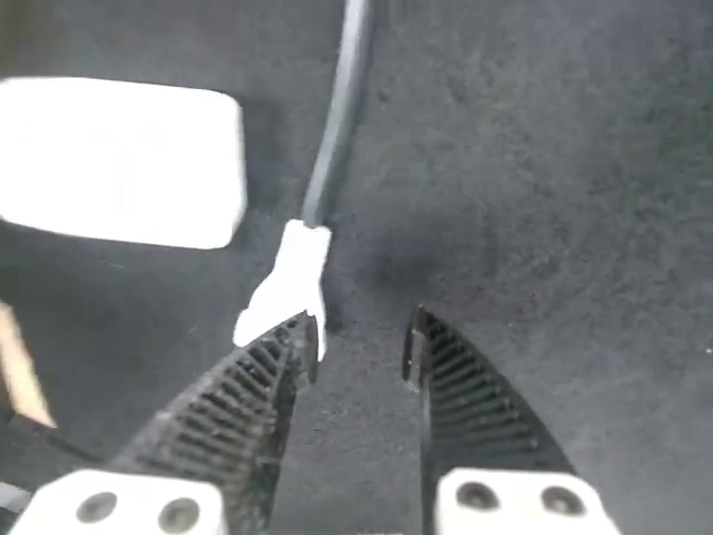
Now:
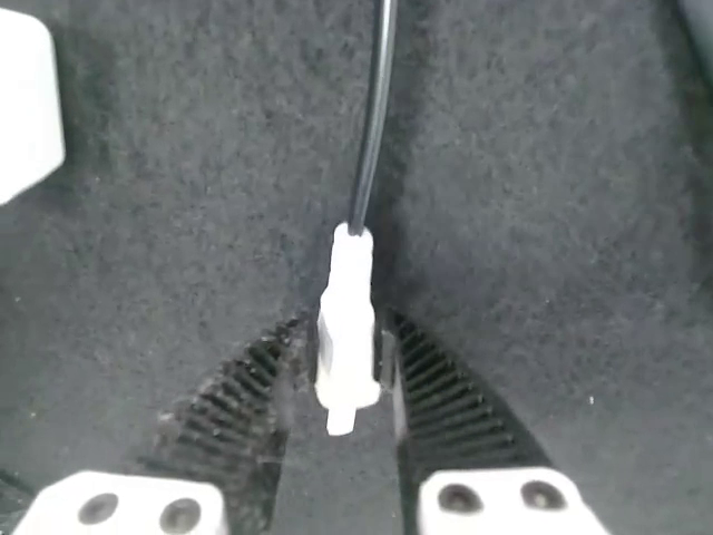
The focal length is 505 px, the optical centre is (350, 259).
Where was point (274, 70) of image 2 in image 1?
[424, 106]
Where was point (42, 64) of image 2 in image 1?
[235, 130]
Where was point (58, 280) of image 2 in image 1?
[231, 307]
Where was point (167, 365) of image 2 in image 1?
[322, 368]
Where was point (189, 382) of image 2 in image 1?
[342, 381]
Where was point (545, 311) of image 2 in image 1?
[667, 277]
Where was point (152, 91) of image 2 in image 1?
[318, 138]
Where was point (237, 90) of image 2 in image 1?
[391, 127]
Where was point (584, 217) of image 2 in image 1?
[701, 191]
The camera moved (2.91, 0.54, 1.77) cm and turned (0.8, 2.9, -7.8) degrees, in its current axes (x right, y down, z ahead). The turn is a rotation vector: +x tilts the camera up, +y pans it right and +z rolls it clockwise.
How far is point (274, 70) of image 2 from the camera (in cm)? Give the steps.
In image 1: (424, 106)
Lens distortion: small
With the camera's turn undone = (424, 106) rotated by (-0.8, -2.9, 7.8) degrees = (417, 124)
Disparity in x = 417 - 274 = 143 px
Pixels from centre = 417 - 350 = 67 px
Depth = (focal length * move right - pixels from centre * move ahead) / disparity = (505 * 2.91 - 67 * 1.77) / 143 = (1469.55 - 118.59) / 143 = 1350.96 / 143 = 9.4 cm
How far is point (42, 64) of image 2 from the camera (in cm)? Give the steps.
In image 1: (235, 130)
Lens distortion: small
With the camera's turn undone = (235, 130) rotated by (-0.8, -2.9, 7.8) degrees = (227, 120)
Disparity in x = 227 - 42 = 185 px
Pixels from centre = 227 - 350 = -123 px
Depth = (focal length * move right - pixels from centre * move ahead) / disparity = (505 * 2.91 - (-123) * 1.77) / 185 = (1469.55 - (-217.71)) / 185 = 1687.26 / 185 = 9.1 cm
